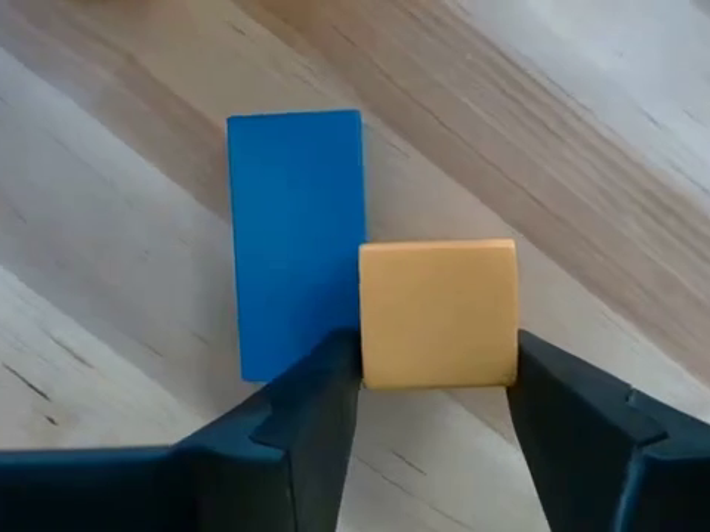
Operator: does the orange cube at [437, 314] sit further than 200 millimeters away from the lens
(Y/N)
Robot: N
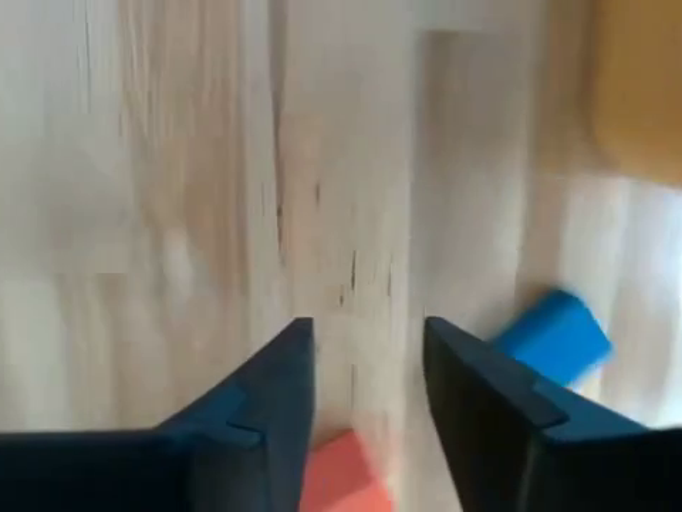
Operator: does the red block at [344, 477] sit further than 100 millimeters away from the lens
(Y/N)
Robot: Y
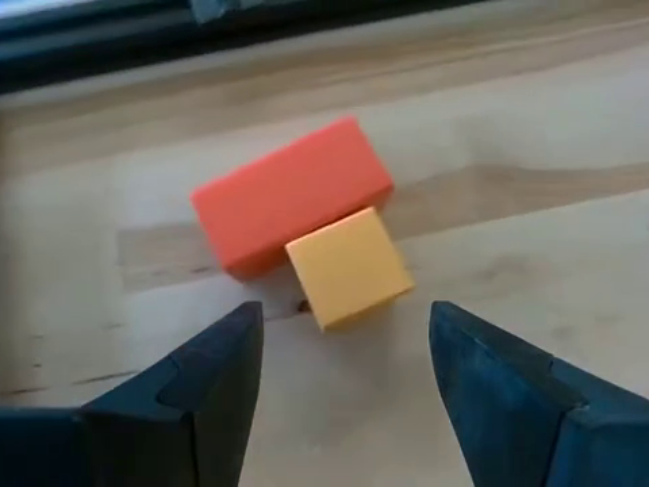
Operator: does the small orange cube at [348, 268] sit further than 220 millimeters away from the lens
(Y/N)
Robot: N
